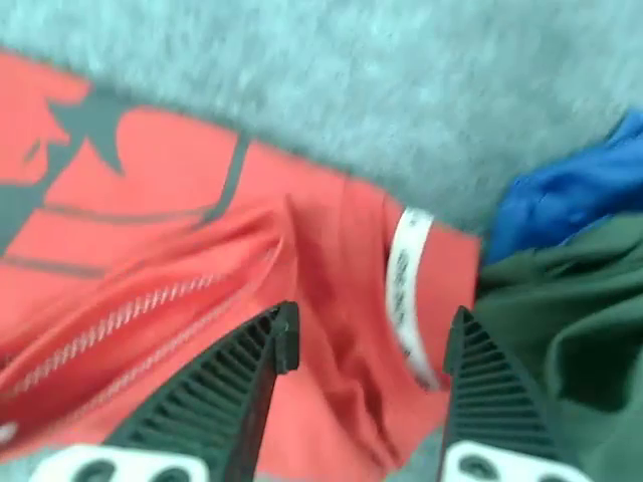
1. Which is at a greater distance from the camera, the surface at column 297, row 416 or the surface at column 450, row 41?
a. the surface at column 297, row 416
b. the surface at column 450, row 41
b
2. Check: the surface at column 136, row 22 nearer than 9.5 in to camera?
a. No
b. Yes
b
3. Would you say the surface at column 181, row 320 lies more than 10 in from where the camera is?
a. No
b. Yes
a
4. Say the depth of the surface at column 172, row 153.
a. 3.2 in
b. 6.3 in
b
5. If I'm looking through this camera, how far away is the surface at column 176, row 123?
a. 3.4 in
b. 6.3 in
b
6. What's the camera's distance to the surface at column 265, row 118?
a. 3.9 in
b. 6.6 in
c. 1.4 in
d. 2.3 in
b
